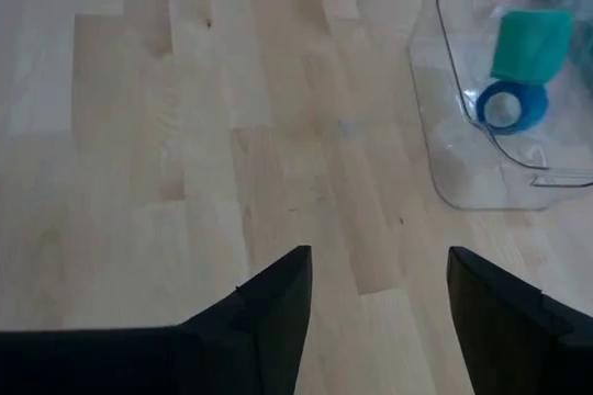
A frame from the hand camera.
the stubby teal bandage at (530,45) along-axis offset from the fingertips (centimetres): 21.3
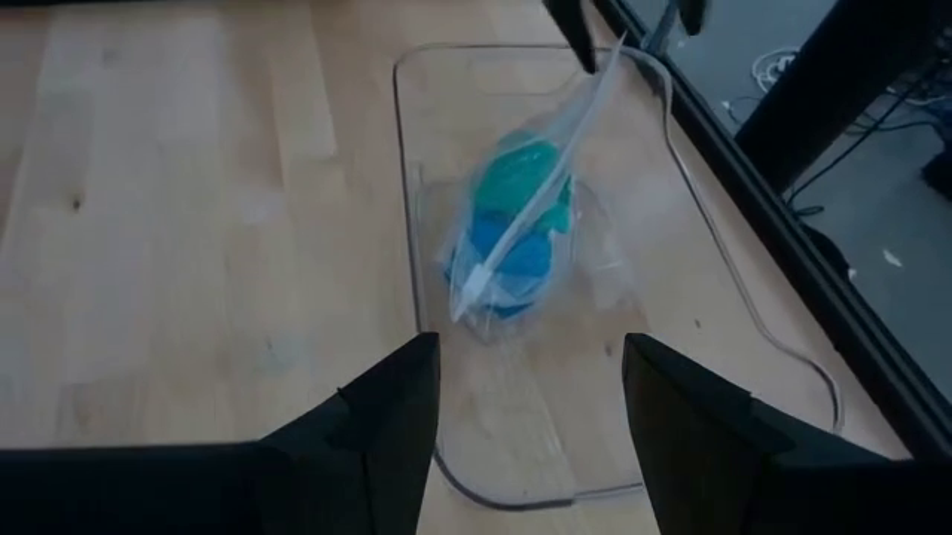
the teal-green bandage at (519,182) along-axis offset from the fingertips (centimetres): 18.5
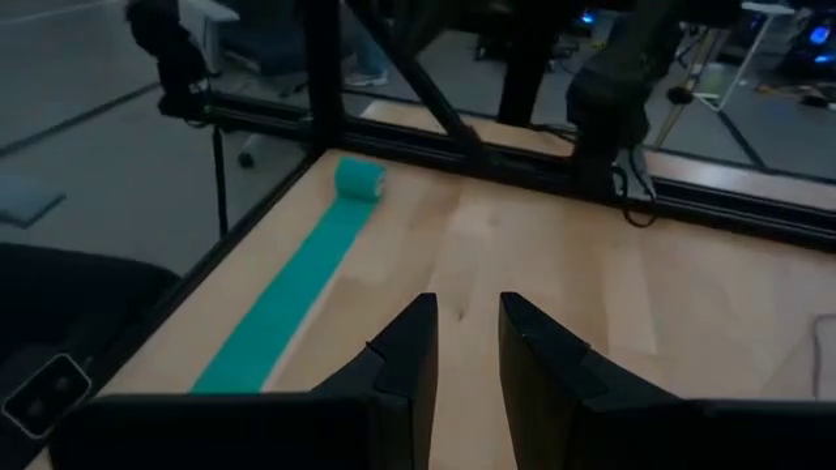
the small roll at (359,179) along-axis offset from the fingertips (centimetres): 40.3
